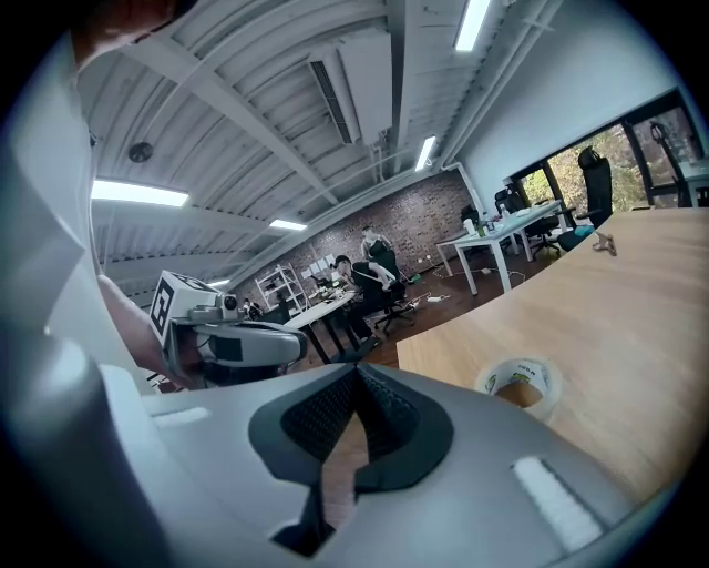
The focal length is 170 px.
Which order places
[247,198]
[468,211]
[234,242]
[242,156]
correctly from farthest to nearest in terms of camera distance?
1. [234,242]
2. [468,211]
3. [247,198]
4. [242,156]

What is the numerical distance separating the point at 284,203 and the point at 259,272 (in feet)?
7.985

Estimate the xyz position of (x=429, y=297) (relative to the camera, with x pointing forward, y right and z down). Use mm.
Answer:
(2521, 1122, 233)

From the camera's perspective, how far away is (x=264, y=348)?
0.362 ft

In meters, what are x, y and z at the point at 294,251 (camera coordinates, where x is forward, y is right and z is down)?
(4.582, -1.831, -0.911)

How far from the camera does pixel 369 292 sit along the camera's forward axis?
2.055 m

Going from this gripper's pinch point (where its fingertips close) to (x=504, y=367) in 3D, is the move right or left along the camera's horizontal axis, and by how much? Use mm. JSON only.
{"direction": "right", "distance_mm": 205}

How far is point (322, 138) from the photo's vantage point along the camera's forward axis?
6.341ft

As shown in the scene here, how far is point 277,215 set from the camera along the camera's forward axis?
11.689 ft

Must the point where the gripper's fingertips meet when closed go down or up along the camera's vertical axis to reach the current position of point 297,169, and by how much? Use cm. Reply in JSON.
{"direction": "up", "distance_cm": 164.8}

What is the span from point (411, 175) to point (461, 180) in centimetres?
134.1

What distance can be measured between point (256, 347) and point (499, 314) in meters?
0.476

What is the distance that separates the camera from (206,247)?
9.866 feet

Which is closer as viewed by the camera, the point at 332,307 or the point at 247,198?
the point at 332,307

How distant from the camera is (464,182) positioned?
355.4cm

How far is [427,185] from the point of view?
3.789 m

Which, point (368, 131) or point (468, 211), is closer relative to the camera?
point (368, 131)

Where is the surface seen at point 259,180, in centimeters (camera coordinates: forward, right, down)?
(216.1, -153.6, -160.7)

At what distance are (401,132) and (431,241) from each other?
264.1 centimetres

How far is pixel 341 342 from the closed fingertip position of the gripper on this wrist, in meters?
2.498

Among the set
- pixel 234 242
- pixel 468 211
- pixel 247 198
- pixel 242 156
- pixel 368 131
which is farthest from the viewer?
pixel 234 242

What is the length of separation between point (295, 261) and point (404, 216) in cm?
324.0

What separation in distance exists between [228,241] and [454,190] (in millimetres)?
5777

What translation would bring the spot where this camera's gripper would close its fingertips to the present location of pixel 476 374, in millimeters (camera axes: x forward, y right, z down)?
(121, 207, 101)

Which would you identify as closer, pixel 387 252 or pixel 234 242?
pixel 387 252

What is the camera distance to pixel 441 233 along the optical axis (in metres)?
3.944

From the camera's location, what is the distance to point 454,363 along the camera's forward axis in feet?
0.918
